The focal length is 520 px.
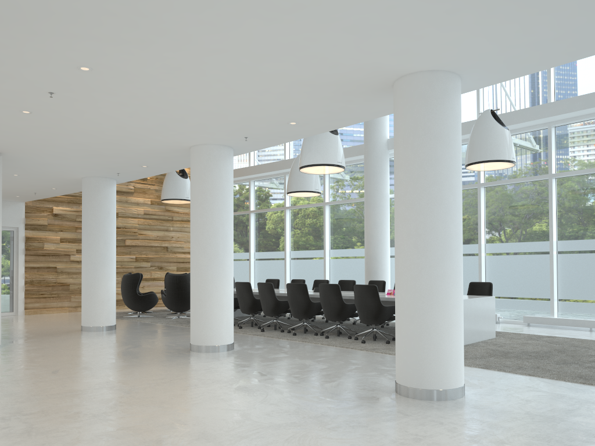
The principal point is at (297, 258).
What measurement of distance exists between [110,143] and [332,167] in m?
3.87

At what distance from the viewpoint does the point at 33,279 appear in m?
14.3

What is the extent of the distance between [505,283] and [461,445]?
8.84 metres

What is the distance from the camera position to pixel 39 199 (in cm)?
1437

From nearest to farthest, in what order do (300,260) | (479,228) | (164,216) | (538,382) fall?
(538,382), (479,228), (300,260), (164,216)

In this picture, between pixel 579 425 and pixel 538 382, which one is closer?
pixel 579 425

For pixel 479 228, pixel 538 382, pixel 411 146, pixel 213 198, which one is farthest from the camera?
pixel 479 228

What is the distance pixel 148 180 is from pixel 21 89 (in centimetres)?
1160

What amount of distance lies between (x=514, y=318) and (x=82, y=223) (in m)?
9.46

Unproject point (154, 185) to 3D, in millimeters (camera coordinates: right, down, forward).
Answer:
(-4689, -2396, 16869)

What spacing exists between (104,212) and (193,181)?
3.47 metres

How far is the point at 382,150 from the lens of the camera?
13186 mm

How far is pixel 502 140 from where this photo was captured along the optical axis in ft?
29.7

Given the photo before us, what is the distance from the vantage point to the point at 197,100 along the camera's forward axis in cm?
569

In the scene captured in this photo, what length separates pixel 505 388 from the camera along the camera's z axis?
17.3 feet

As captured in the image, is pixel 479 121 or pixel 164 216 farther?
pixel 164 216

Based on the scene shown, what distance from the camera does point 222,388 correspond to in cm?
531

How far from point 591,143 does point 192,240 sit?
819 cm

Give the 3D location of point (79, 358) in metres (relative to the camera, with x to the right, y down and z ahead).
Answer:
(-3.02, 1.39, 7.16)

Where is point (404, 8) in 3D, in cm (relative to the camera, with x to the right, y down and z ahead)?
(77, -180, 370)

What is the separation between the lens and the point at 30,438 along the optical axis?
3777 mm

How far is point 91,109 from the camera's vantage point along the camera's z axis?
19.7 feet

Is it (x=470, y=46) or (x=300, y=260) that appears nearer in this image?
(x=470, y=46)
